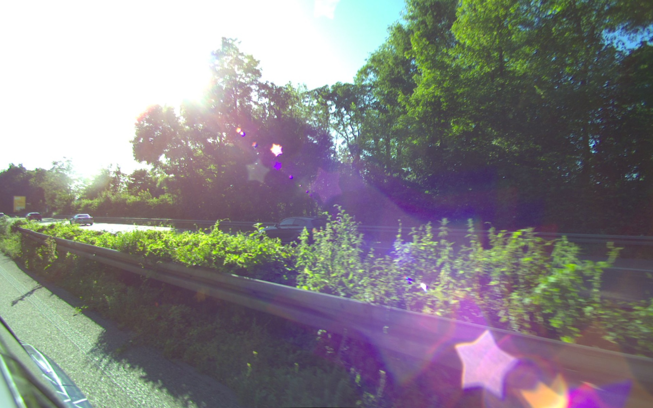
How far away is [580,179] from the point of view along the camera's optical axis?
14747mm

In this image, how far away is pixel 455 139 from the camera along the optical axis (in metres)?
19.0

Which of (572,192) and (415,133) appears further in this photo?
(415,133)

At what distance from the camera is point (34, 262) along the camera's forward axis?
8.87 metres

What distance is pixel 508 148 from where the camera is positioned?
16.8m

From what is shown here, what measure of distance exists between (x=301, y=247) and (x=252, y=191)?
15.2m

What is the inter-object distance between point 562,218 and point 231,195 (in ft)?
80.5

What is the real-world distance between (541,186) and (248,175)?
816 inches

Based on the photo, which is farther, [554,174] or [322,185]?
[322,185]

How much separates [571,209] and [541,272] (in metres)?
6.82

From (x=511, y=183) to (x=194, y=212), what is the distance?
98.8 ft

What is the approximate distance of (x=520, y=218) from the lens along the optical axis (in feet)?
51.5

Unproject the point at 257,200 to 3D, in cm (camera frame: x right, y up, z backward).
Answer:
(-515, 20, -2750)

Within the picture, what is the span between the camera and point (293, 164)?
84.2ft

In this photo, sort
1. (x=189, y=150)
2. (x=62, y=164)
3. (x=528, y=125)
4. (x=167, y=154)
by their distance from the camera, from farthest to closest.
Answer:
(x=62, y=164) > (x=189, y=150) > (x=167, y=154) > (x=528, y=125)

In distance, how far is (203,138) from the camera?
108 ft

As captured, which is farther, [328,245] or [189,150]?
[189,150]

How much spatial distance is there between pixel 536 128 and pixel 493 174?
280 cm

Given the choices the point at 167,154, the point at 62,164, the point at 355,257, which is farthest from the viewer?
the point at 62,164

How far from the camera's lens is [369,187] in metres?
21.0

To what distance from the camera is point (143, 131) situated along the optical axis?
33.2 meters

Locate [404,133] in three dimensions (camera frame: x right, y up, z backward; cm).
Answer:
(483, 389, -1964)

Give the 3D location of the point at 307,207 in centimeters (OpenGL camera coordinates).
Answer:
(-112, -35, -2781)
